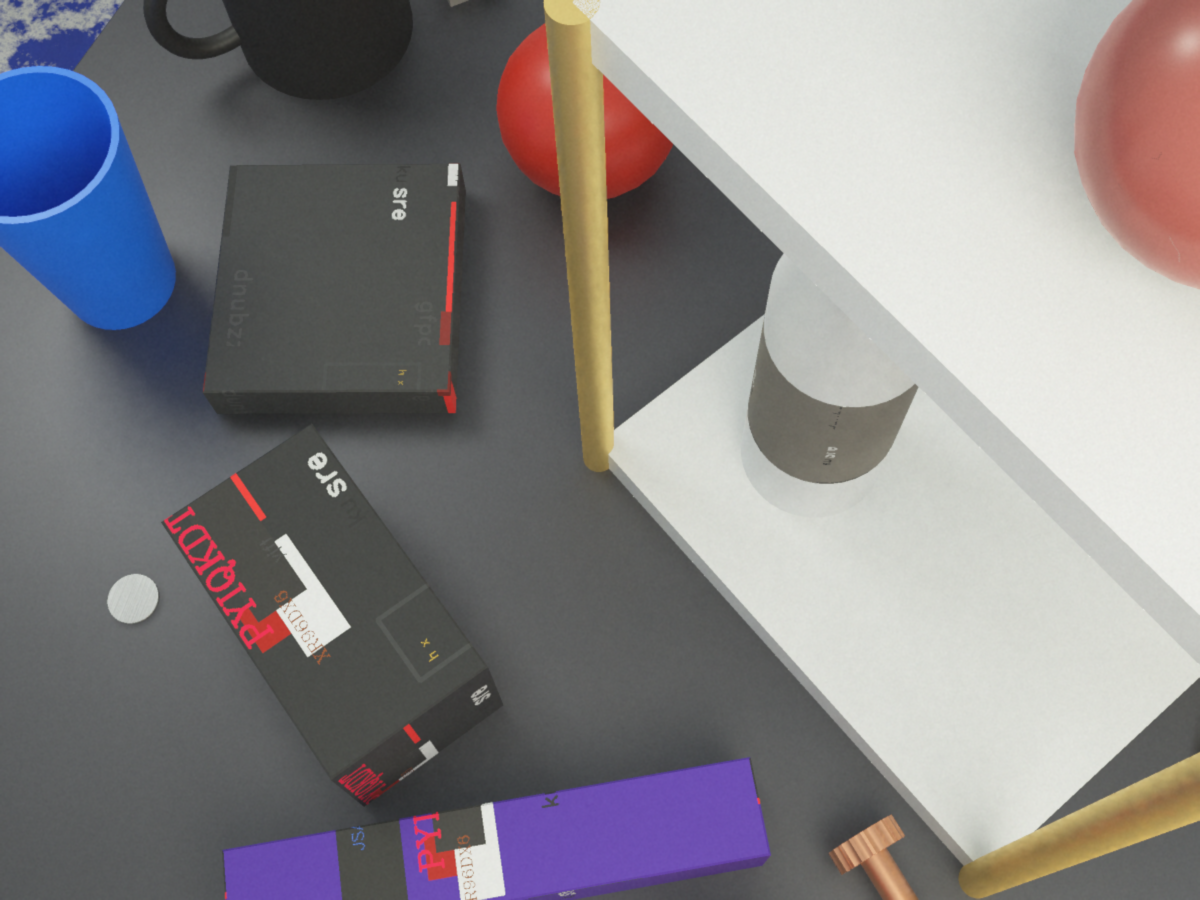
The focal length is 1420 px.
**Question:** Distance from camera: which is greater, the point at 827,199 or the box @ 525,845? Tell me briefly.
**Answer:** The box @ 525,845 sits farther back.

**Question:** please estimate depth for the point at 750,472
Tell me briefly.
**Answer:** Estimated at 593 mm.

**Question:** Who's farther from the camera here, the cup @ 96,228 or the point at 1128,815? Tell me briefly.
**Answer:** It's the cup @ 96,228.

**Question:** Checking: how far is the cup @ 96,228 from the coin @ 133,599? Tell me briefly.
**Answer:** That's roughly 156 mm.

**Question:** How far from the camera would you say the point at 1075,571 is? Tell me briefly.
**Answer:** Maybe 583 mm.

